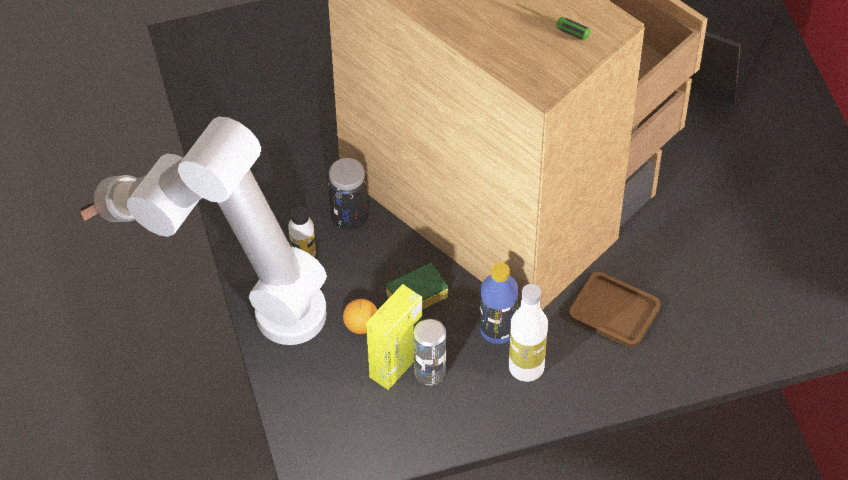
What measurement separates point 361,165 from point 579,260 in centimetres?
41.0

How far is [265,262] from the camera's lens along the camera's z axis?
334.2 centimetres

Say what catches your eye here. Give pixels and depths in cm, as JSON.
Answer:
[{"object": "jar", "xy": [348, 194], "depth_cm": 351.7}, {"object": "screwdriver", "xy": [563, 24], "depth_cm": 310.4}]

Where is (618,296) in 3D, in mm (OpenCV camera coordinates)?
(336, 98, 3525)

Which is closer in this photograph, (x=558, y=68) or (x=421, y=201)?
(x=558, y=68)

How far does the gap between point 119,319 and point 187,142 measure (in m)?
0.986

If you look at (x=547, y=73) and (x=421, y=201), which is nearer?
(x=547, y=73)

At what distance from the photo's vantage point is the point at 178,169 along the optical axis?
10.523 ft

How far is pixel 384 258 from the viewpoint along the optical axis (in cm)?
357.7

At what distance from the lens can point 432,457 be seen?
3353 mm

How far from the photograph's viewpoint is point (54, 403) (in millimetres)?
4485

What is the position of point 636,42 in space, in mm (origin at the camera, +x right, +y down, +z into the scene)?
(327, -304, 3136)

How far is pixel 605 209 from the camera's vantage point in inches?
136.29

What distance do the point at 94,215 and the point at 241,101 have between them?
0.433 meters

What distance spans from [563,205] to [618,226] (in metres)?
0.284

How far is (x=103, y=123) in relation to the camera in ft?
16.160

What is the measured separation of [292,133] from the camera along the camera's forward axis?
12.254 feet

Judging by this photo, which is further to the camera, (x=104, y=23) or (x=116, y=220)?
(x=104, y=23)
